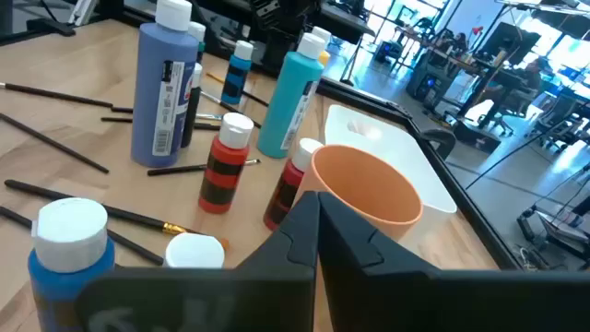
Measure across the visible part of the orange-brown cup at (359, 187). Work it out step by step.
Actual size ≈ 7.5 cm
Endpoints: (308, 168), (422, 212)
Size in the image = sqrt((422 - 308)^2 + (212 - 168)^2) = 122 px
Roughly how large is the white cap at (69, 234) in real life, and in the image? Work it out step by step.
Actual size ≈ 3.3 cm
Endpoints: (69, 198), (69, 272)
Size in the image = 272 - 198 = 74 px
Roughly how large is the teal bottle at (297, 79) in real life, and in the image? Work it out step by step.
Actual size ≈ 16.5 cm
Endpoints: (272, 157), (313, 35)
Size in the image = sqrt((313 - 272)^2 + (157 - 35)^2) = 129 px
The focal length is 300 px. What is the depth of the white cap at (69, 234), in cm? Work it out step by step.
Distance from the camera = focal length * actual size / size in the image = 300 * 3.3 / 74 = 13.4 cm
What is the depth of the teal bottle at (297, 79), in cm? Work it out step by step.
Distance from the camera = focal length * actual size / size in the image = 300 * 16.5 / 129 = 38.4 cm
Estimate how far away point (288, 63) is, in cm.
35.5
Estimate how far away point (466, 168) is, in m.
3.279
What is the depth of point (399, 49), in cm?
487.3
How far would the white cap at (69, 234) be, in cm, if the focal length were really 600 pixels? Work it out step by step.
Distance from the camera = focal length * actual size / size in the image = 600 * 3.3 / 74 = 26.8 cm
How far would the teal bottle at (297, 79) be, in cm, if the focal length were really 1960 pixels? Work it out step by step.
Distance from the camera = focal length * actual size / size in the image = 1960 * 16.5 / 129 = 250.7 cm
